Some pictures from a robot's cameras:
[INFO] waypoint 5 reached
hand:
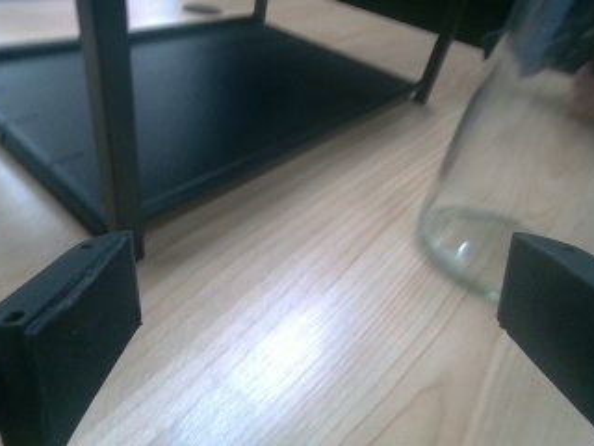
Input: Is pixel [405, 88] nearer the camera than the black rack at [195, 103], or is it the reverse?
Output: the black rack at [195, 103]
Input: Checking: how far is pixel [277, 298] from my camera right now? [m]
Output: 0.166 m
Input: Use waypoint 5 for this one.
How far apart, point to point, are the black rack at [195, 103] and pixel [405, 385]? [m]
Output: 0.206 m
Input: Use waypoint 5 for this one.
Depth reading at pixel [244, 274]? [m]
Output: 0.173 m
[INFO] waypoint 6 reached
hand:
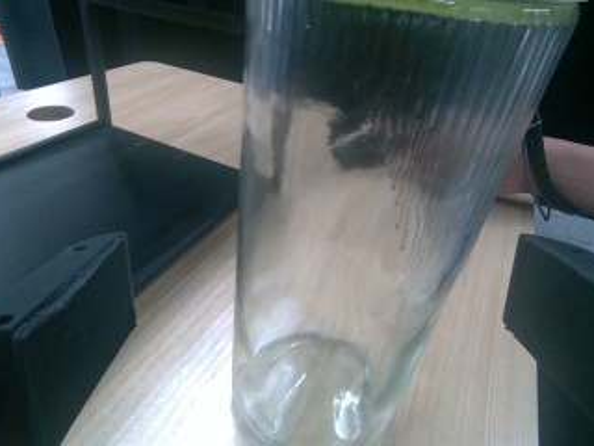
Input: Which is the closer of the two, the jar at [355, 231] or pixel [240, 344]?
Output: the jar at [355, 231]
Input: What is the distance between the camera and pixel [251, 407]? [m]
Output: 0.171 m
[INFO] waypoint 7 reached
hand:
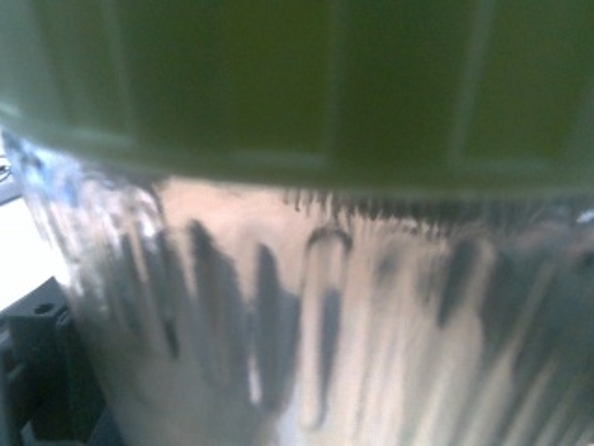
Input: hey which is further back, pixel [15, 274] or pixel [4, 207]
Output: pixel [4, 207]
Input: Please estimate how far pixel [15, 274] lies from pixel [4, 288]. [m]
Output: 0.019 m
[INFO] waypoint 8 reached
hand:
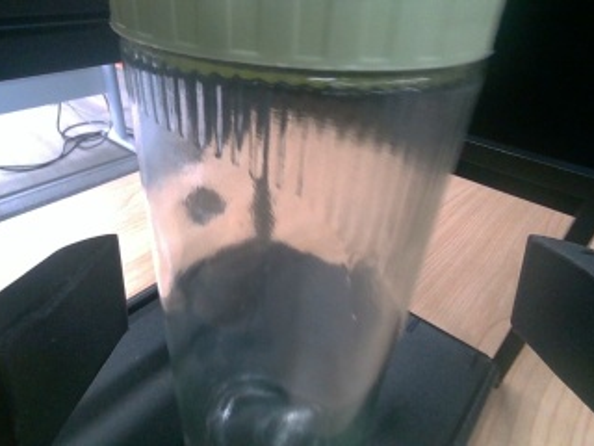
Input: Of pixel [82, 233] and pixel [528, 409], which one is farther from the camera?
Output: pixel [82, 233]
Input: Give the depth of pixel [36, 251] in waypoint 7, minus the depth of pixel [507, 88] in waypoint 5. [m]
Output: 0.228 m
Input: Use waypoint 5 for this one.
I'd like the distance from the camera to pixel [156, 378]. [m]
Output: 0.133 m
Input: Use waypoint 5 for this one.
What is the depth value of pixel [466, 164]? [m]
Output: 0.166 m
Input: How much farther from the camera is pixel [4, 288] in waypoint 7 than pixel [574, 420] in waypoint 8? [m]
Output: 0.094 m
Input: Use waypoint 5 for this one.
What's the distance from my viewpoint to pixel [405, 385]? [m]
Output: 0.145 m
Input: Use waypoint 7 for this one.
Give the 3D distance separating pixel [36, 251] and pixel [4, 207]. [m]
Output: 0.111 m
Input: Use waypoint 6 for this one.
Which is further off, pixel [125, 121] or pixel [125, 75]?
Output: pixel [125, 75]
